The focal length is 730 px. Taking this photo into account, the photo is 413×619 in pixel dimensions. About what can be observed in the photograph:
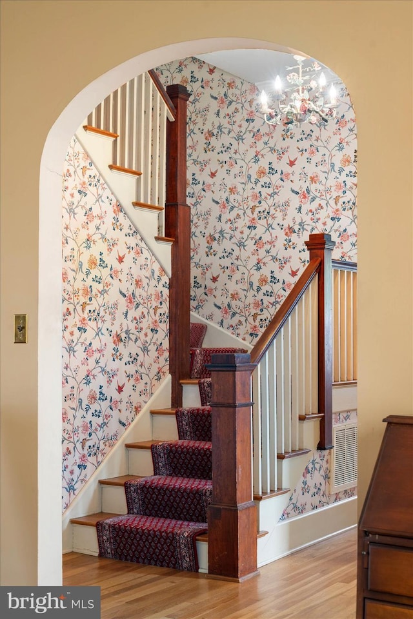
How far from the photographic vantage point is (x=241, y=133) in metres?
6.47

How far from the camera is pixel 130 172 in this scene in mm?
4801

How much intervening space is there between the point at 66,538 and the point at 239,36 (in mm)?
3037

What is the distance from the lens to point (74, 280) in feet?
14.3

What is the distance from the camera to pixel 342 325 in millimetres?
5227

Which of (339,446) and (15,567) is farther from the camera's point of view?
(339,446)

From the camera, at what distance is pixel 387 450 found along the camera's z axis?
6.20 feet

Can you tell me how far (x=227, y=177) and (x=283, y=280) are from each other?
3.60ft

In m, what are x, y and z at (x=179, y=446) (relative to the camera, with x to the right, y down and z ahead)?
(-0.17, 0.86, 4.56)

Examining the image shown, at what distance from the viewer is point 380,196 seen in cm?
212

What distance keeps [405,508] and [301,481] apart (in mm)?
2819

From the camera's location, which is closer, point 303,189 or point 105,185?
point 105,185

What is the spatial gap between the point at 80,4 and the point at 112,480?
2881 millimetres

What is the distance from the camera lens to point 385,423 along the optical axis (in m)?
2.09

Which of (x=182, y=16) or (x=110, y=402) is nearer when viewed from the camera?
(x=182, y=16)

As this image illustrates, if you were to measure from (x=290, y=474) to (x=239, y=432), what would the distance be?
31.3 inches

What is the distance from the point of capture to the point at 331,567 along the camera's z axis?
396cm

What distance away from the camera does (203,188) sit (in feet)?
21.9

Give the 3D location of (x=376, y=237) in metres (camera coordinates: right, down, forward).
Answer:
(0.49, -0.21, 2.12)

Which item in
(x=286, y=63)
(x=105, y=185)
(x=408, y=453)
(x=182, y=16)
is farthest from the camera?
(x=286, y=63)

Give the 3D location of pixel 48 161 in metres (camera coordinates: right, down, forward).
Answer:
(-0.61, -0.57, 2.82)

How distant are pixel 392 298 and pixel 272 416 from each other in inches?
90.4

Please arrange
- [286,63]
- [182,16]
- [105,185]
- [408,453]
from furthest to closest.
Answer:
[286,63] > [105,185] > [182,16] > [408,453]
